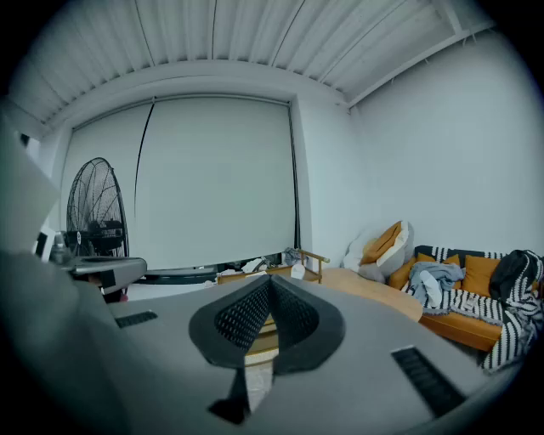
I need to know if the surface at (306, 170) is closer than 3 metres to the camera. Yes.
Give me the depth of the surface at (226, 133). Give it in meters. About 1.20 metres.
How far is the surface at (282, 217) from where the picture was taken (meters)? About 1.44 metres.
How far away does the surface at (246, 240) sit from the point where this was shot (meters)? About 1.30 metres.
How far is the surface at (339, 266) from me, looking through this camera (meters)? About 1.39 metres.
Say the depth of the surface at (335, 224). Give it in meters. About 1.36 metres.
What's the as-the-crow-flies distance from the surface at (246, 240) to the surface at (282, 217) (meters)? About 0.47 metres.
What's the depth of the surface at (270, 102) in this frame (meters)? About 1.37 metres.
